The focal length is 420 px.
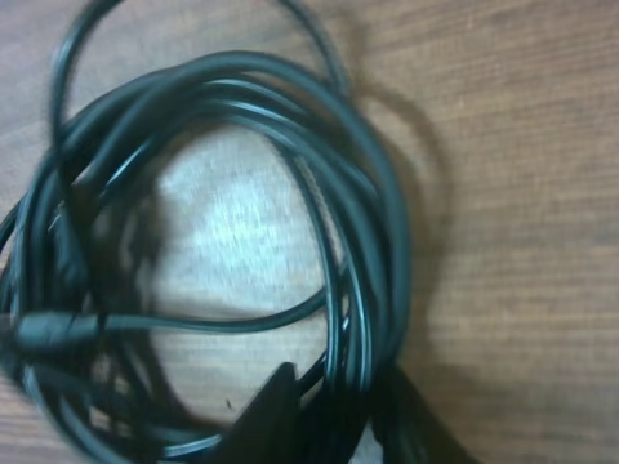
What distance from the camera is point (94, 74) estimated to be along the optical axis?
0.455ft

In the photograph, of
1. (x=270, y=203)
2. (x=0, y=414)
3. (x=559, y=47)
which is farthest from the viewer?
(x=0, y=414)

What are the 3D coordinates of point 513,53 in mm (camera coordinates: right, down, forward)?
(44, -39, 86)

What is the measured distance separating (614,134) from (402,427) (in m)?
0.07

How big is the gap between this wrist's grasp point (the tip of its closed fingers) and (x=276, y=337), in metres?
0.02

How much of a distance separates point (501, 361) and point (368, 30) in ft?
0.27

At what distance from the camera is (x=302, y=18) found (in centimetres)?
10.5

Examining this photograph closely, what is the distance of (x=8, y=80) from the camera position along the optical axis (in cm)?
15.6

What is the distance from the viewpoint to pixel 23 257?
0.391 ft

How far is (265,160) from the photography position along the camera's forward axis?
0.11 m

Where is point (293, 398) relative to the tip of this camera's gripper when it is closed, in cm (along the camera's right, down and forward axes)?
(-1.1, -0.1, -1.1)

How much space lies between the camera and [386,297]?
8.9cm

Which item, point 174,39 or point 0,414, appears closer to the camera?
point 174,39

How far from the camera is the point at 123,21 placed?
0.13 m

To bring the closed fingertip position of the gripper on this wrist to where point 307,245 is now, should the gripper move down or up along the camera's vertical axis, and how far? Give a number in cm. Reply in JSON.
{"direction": "up", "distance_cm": 3.1}

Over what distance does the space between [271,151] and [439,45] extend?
0.156 feet

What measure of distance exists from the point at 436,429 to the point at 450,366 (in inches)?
1.23

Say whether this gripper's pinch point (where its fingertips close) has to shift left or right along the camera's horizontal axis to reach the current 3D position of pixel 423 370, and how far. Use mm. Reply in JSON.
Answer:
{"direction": "right", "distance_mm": 19}

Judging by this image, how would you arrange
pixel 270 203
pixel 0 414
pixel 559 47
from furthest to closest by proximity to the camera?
pixel 0 414, pixel 270 203, pixel 559 47

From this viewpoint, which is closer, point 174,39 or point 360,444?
point 360,444

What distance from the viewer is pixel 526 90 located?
85 millimetres

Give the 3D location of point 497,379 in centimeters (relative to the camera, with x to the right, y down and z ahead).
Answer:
(4.1, 3.2, 8.7)

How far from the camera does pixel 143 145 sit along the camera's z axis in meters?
0.12

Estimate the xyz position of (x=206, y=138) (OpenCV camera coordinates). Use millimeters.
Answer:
(-28, -26, 117)

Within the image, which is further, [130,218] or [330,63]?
[130,218]
